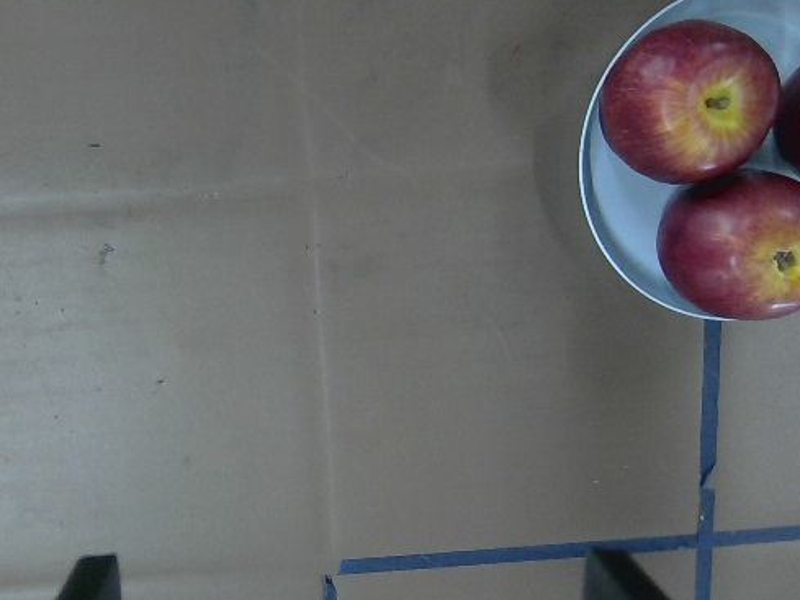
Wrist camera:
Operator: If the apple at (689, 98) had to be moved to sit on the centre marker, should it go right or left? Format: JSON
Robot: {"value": "left"}
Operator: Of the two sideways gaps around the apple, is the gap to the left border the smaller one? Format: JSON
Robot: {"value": "no"}
